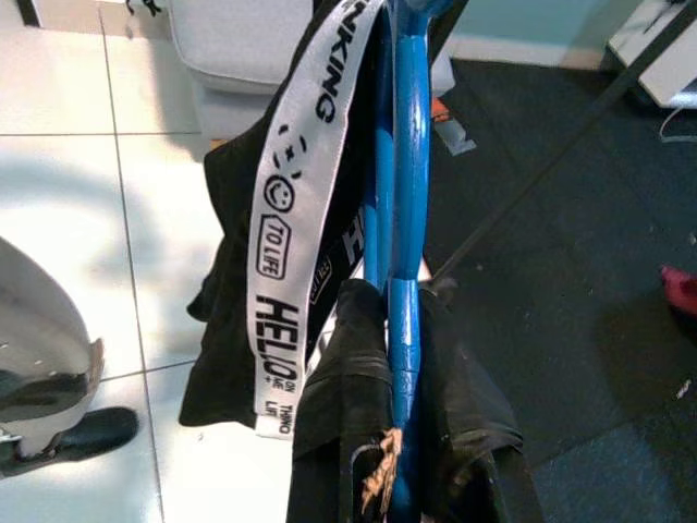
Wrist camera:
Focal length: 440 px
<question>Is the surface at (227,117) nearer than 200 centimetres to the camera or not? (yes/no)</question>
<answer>Yes</answer>
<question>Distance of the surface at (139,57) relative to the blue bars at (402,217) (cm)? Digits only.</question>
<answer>126.8</answer>
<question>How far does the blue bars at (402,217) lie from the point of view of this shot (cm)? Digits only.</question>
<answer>7.8</answer>
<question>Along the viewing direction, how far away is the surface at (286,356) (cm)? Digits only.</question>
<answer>20.7</answer>
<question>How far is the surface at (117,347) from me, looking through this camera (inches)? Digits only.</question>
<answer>29.6</answer>
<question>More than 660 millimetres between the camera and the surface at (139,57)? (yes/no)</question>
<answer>Yes</answer>
